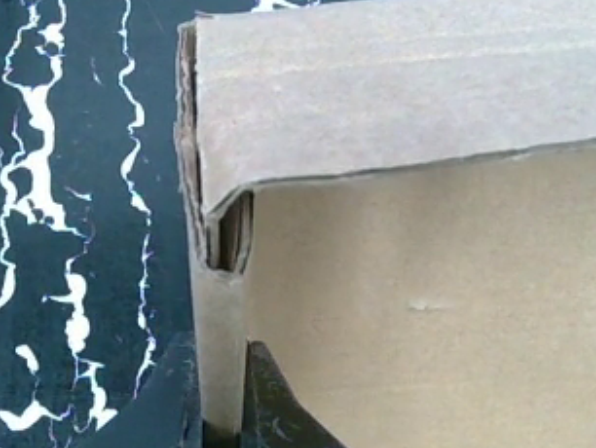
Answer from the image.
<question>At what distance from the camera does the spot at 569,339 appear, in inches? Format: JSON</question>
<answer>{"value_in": 8.1}</answer>
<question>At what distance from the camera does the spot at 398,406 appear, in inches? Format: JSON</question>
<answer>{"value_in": 8.1}</answer>
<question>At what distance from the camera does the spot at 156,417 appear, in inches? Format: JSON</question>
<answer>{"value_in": 4.0}</answer>
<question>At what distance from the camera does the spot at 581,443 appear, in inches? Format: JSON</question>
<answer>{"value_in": 8.5}</answer>
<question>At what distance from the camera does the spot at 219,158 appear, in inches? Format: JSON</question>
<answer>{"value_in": 4.6}</answer>
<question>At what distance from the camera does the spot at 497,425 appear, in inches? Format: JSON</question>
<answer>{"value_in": 8.3}</answer>
